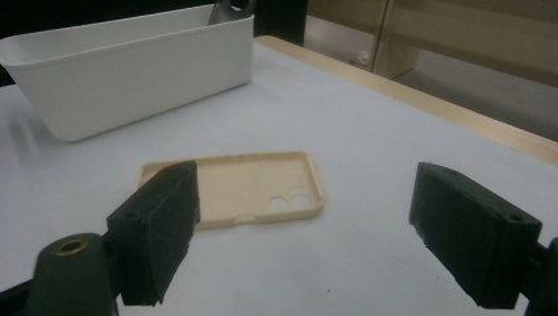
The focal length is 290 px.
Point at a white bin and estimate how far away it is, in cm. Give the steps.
Location: (101, 74)
Opposite edges: (22, 91), (252, 55)
Size in pixels = sqrt((252 - 22)^2 + (91 - 55)^2) = 233 px
True size: about 25.7 cm
Depth = focal length * true size / size in pixels = 290 * 25.7 / 233 = 32.0 cm
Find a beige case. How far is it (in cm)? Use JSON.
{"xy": [261, 187], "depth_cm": 26.7}
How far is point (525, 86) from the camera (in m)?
1.935
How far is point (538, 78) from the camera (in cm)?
123.4
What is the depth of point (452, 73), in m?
2.095
